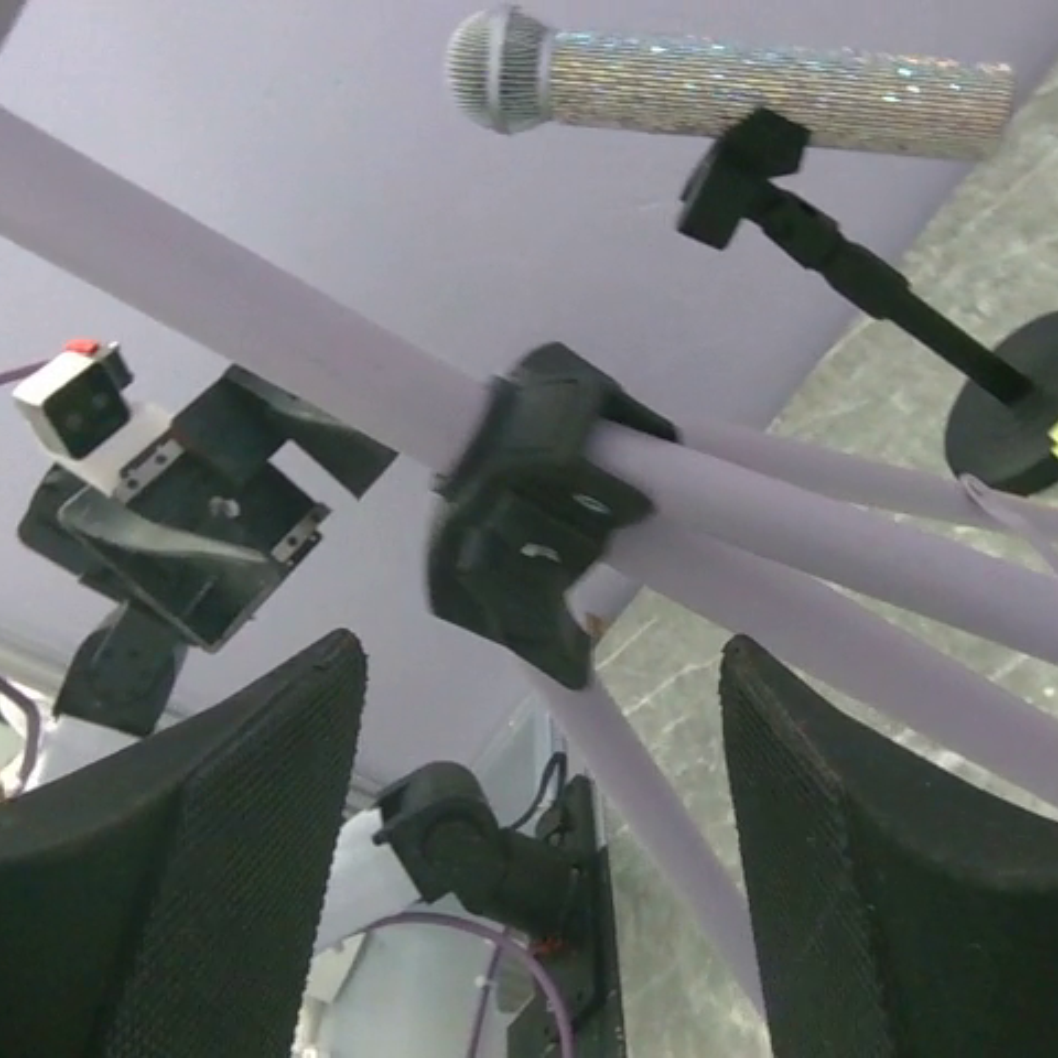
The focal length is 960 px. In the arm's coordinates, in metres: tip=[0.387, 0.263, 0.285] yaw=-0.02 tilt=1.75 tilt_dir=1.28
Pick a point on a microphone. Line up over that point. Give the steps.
Microphone: at (679, 87)
Spot straight below the gripper: right of the picture
Error right in the picture: about 0.061 m (measured parallel to the ground, though from here the point appears left of the landing spot)
Error up in the picture: about 0.309 m
Picture right, in the arm's axes = (cos(yaw), sin(yaw)) = (cos(-0.02), sin(-0.02)) = (1.000, -0.020)
Picture up, in the arm's axes = (-sin(yaw), cos(yaw)) = (0.020, 1.000)
Move = error right * picture right + error up * picture up = 0.061 * (1.000, -0.020) + 0.309 * (0.020, 1.000) = (0.067, 0.308) m
Target = tip + move = (0.387, 0.263) + (0.067, 0.308) = (0.454, 0.571) m
Length of the move = sqrt(0.067^2 + 0.308^2) = 0.315 m
Lined up before the move (within 0.02 m)? 0.315 >= 0.02, so no
